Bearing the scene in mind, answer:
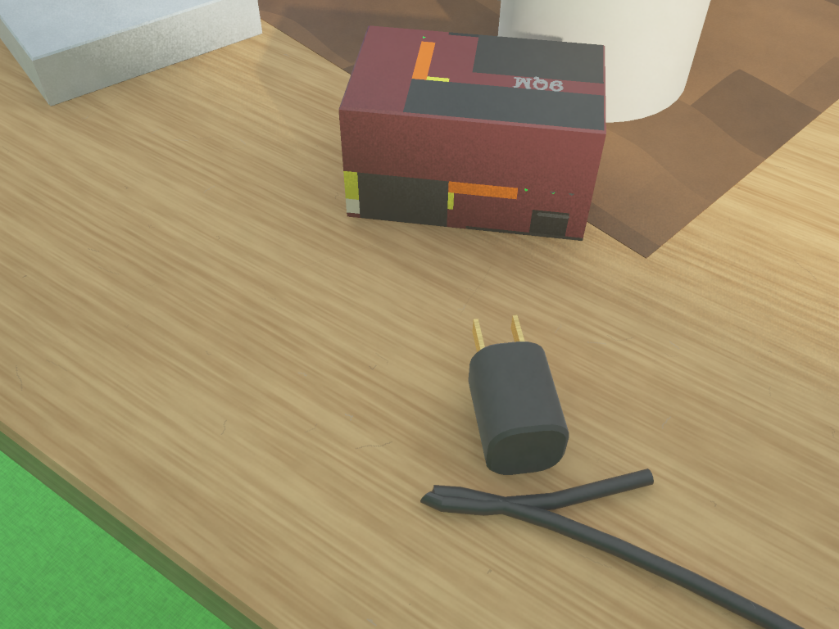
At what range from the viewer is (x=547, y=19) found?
12.89 inches

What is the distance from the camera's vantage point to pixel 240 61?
382 mm

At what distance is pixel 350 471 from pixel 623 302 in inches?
4.49

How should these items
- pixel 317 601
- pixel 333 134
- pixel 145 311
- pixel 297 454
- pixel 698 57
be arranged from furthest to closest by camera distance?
pixel 698 57, pixel 333 134, pixel 145 311, pixel 297 454, pixel 317 601

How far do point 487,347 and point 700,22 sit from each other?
0.626 ft

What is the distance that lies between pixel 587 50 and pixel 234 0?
17.5 centimetres

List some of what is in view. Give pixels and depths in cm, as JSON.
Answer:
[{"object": "box", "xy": [473, 131], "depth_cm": 27.2}]

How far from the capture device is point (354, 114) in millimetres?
274

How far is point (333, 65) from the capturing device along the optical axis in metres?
0.380

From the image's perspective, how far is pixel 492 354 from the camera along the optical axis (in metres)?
0.237

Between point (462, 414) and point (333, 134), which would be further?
point (333, 134)

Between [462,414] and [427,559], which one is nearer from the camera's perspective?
[427,559]

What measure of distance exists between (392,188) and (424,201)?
0.50 inches

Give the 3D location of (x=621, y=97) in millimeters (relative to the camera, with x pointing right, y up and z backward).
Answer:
(85, 92, -343)

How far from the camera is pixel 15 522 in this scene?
1.013 meters

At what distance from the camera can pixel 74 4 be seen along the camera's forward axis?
1.208 ft

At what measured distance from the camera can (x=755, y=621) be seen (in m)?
0.208

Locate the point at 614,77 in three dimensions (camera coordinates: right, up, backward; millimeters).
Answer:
(81, 98, -335)
